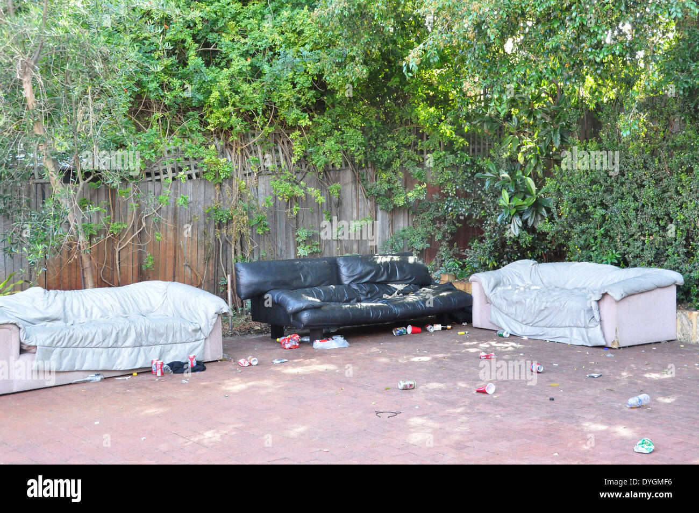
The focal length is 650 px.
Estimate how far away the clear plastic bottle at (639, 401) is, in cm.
482.8
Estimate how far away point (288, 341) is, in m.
7.422
